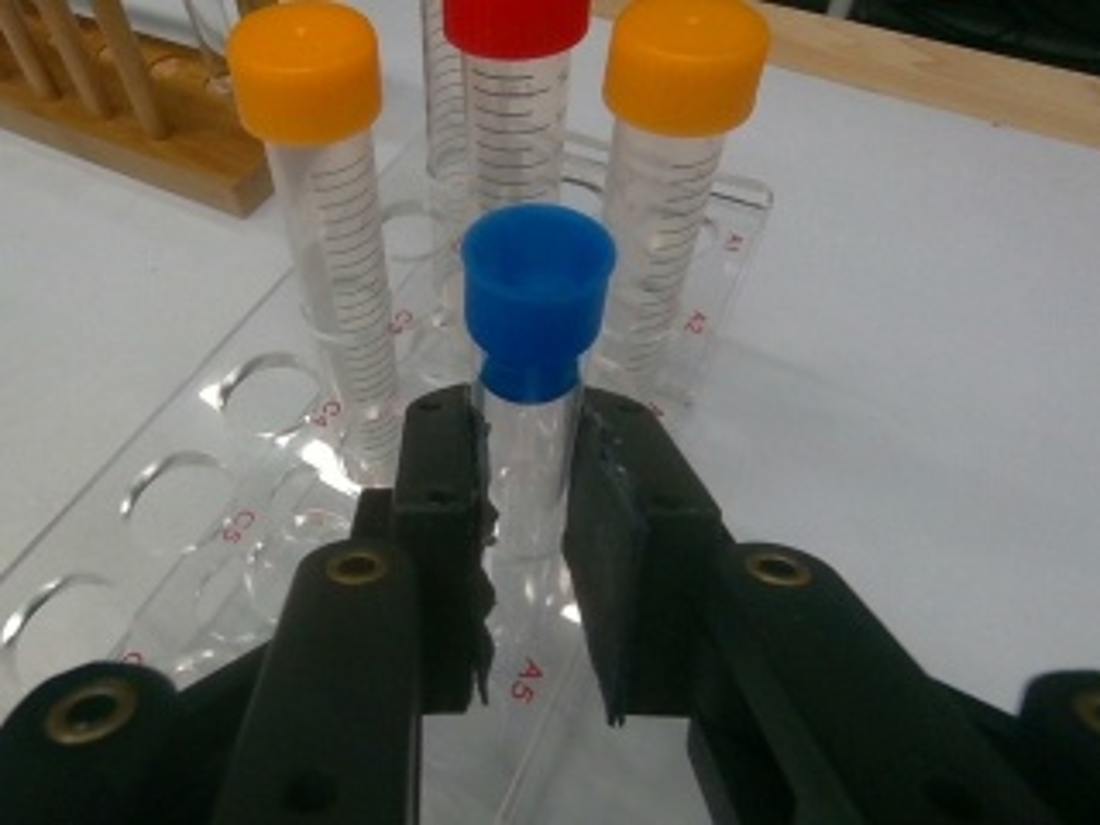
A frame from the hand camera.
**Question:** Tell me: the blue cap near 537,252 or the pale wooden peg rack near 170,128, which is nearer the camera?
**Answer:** The blue cap.

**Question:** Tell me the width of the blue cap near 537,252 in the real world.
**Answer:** I'd say 1.2 centimeters.

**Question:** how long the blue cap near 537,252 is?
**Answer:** Roughly 1.8 centimeters at its longest.

